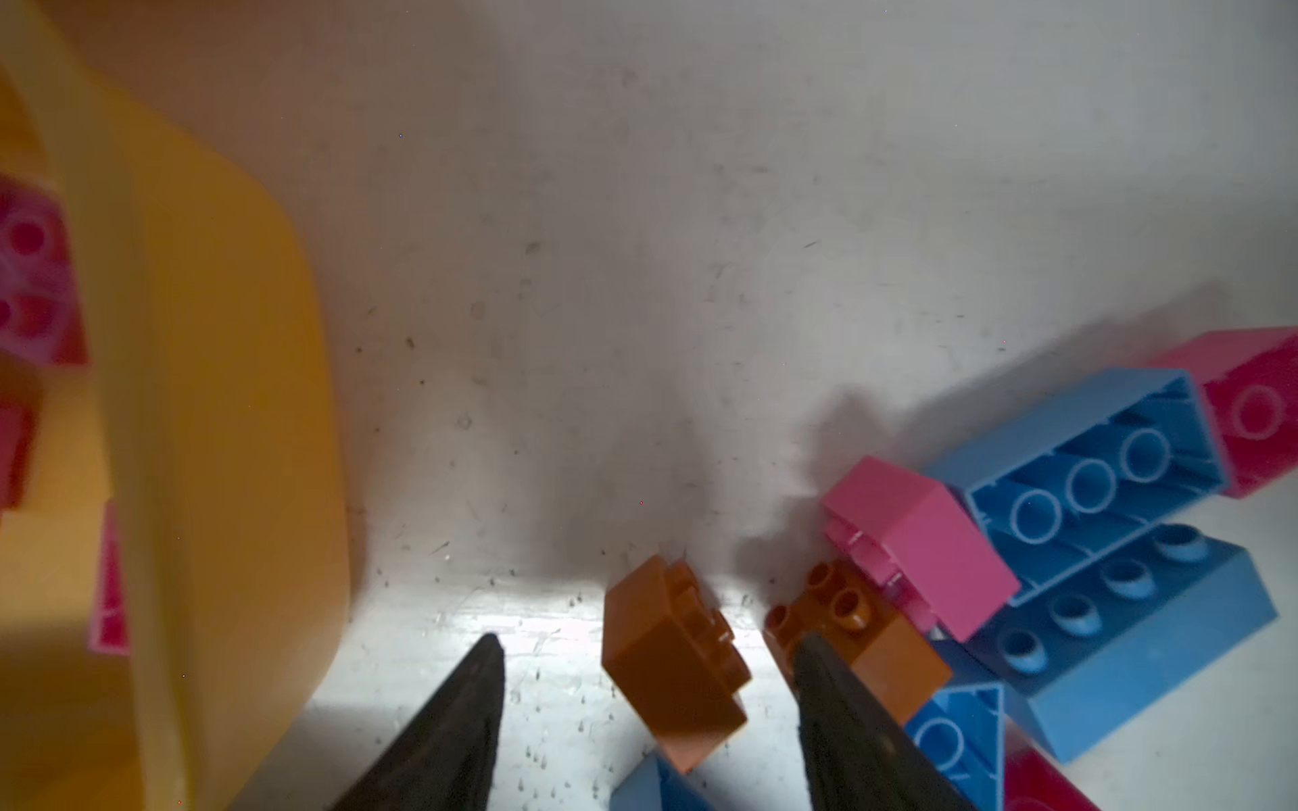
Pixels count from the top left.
straight-line distance the pink lego near (x=899, y=525) to the blue lego near (x=1079, y=474) (centimetres) = 5.8
object width the pink lego near (x=899, y=525) (centimetres) = 2.5
